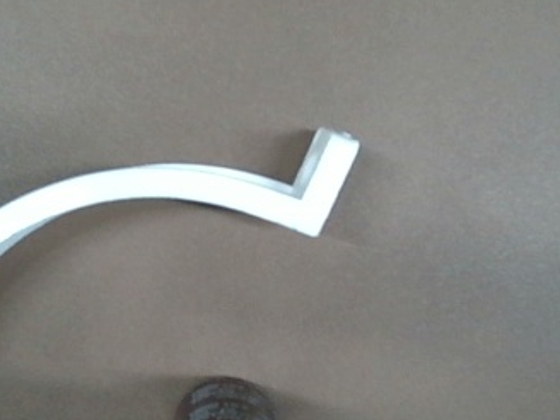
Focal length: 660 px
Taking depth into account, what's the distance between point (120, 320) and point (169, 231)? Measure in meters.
0.028 meters
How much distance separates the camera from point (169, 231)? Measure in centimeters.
17.8 centimeters
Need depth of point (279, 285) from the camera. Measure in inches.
7.2 inches
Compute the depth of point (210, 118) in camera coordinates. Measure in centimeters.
17.9 centimeters
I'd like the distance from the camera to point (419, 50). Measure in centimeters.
18.3 centimeters
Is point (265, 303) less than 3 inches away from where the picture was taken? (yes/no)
no
